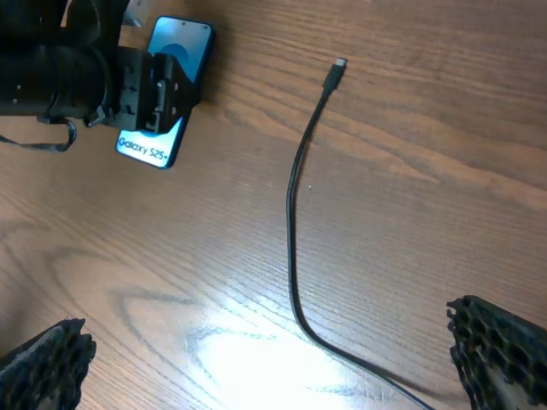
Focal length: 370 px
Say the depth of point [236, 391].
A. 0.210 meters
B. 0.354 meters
B. 0.354 meters
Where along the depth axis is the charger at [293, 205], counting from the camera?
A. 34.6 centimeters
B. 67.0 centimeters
A. 34.6 centimeters
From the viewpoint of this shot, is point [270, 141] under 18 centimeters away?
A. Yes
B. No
B. No
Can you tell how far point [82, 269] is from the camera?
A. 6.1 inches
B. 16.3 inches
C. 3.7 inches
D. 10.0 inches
B. 16.3 inches
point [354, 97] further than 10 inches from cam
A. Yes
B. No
A. Yes
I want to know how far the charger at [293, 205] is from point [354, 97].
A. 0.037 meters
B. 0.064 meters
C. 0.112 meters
C. 0.112 meters
